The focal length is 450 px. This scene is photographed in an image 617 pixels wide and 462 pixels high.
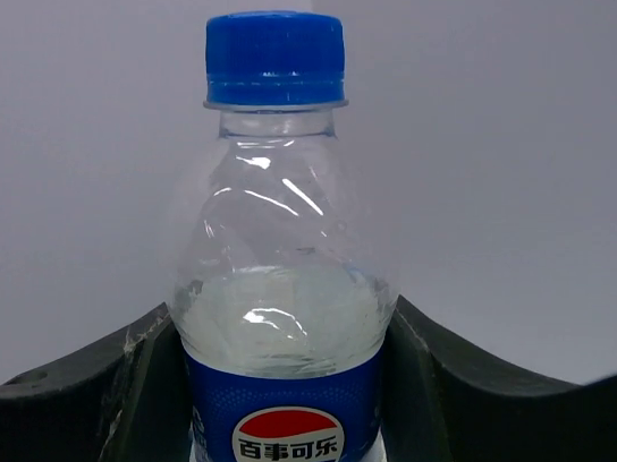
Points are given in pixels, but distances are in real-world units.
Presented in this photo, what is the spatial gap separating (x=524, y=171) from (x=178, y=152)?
385 mm

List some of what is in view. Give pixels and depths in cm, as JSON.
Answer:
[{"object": "held bottle", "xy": [279, 300], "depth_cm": 10.1}]

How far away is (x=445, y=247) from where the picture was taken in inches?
22.97

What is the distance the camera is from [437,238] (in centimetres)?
58.4

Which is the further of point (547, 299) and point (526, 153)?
point (547, 299)

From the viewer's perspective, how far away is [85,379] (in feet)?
0.23

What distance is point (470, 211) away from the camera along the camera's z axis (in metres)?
0.54

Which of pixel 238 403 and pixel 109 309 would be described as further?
pixel 109 309

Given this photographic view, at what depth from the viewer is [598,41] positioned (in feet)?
1.26

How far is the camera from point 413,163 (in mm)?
552

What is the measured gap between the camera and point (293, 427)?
0.10m

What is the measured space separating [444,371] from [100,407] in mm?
57

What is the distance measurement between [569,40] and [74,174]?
49.5 centimetres

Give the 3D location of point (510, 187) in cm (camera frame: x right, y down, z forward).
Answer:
(22.7, -4.9, 50.4)

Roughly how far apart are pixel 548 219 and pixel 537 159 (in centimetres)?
7.0

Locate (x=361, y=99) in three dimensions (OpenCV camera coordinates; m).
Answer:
(0.065, -0.162, 0.551)

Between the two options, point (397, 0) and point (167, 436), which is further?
point (397, 0)

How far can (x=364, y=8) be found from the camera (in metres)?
0.49
